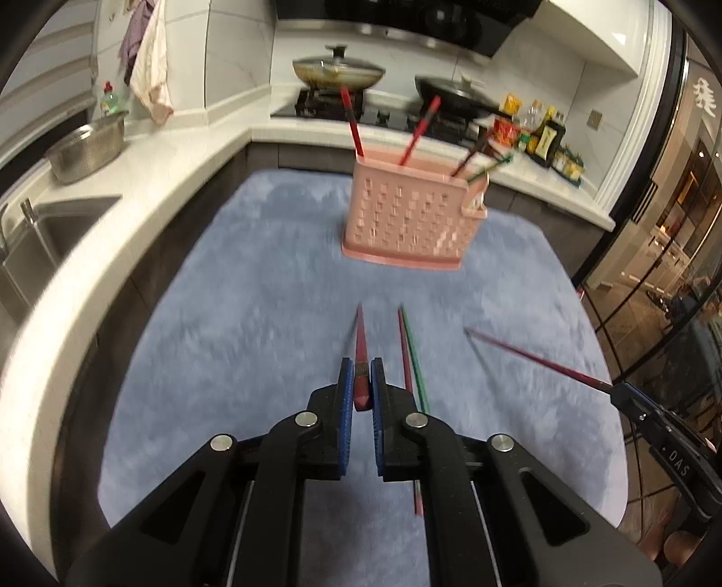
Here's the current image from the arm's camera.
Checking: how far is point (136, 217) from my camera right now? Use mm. It's about 292 mm away.
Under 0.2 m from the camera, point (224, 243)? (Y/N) N
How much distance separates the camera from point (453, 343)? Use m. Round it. It's about 0.32 m away.
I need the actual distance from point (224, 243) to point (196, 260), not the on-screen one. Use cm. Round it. About 5 cm apart.
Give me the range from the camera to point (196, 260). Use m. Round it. Roughly 0.34 m from the viewpoint.
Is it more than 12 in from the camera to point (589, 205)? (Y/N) Y
